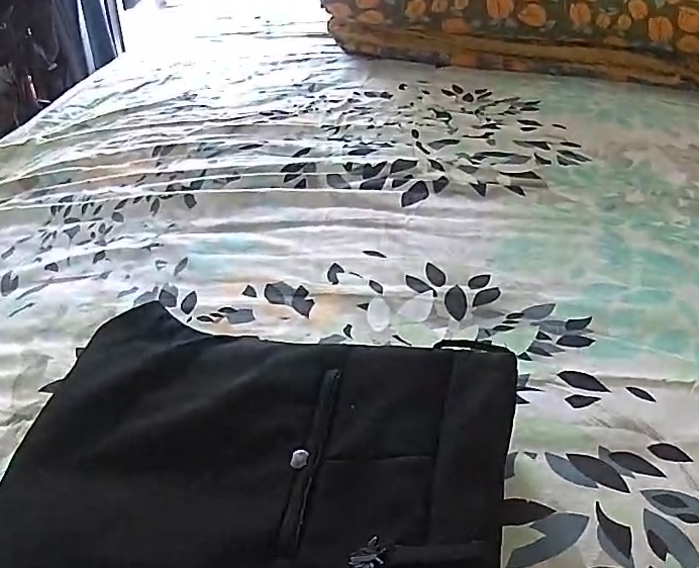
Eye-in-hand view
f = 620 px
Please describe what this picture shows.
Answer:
The picture shows a folded black garment lying on a pale, wrinkled sheet with a dark leaf print, with an orange-and-green patterned fabric item at the top right.
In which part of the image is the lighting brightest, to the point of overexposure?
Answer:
Near the top, left of centre.
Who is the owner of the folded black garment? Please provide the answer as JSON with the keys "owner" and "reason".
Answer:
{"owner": null, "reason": "The photo does not show who owns the garment."}
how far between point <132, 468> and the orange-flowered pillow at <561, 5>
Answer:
40.5 in
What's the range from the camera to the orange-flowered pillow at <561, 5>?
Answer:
39.5 in
